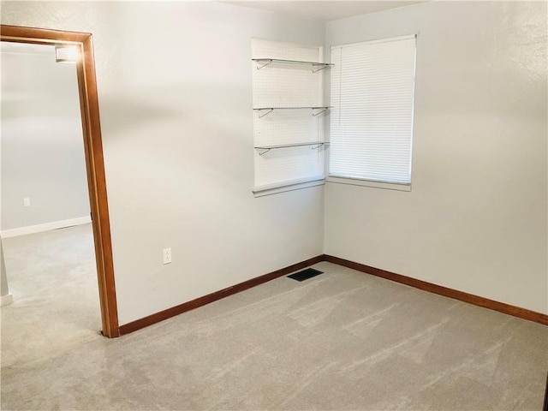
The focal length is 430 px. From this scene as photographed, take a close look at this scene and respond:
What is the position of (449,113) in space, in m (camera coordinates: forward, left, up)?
(3.30, -1.36, 0.71)

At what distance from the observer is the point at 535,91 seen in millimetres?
2861

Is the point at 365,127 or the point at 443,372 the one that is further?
the point at 365,127

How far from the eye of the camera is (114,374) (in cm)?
251

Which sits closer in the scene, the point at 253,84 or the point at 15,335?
the point at 15,335

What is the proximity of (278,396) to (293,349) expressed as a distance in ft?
1.59

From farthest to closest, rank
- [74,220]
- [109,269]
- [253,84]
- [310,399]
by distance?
[74,220] > [253,84] > [109,269] > [310,399]

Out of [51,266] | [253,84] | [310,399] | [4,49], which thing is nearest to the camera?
[310,399]

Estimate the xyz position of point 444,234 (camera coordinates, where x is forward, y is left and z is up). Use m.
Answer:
(3.49, -1.39, -0.23)

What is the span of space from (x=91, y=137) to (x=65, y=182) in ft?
12.3

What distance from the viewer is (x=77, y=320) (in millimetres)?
3205

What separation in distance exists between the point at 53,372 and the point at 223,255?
1455mm

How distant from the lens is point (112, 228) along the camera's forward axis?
9.34 feet

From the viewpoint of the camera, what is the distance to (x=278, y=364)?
260cm

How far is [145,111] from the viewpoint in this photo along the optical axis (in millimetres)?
2902

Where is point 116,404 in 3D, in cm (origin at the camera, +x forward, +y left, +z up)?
(225, 83, -104)

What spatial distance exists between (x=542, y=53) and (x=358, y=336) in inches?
87.4

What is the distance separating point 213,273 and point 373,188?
1623 mm

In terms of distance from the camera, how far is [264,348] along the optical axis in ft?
9.12

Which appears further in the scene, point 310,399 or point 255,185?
point 255,185

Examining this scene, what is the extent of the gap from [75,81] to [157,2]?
3624 mm

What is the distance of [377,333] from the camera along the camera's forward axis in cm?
295

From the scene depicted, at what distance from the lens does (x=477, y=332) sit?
9.63ft
